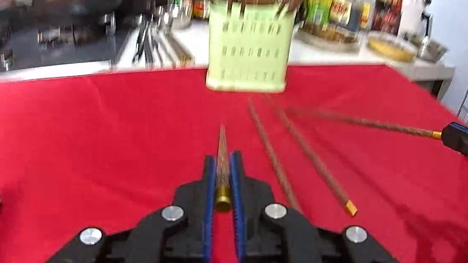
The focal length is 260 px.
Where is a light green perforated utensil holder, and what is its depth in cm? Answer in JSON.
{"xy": [249, 50], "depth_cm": 41.8}
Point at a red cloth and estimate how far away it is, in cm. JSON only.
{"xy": [101, 149], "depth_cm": 29.6}
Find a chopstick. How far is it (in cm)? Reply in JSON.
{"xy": [317, 163], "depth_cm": 29.2}
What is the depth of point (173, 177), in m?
0.270
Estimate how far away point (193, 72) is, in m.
0.497
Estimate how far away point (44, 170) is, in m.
0.254
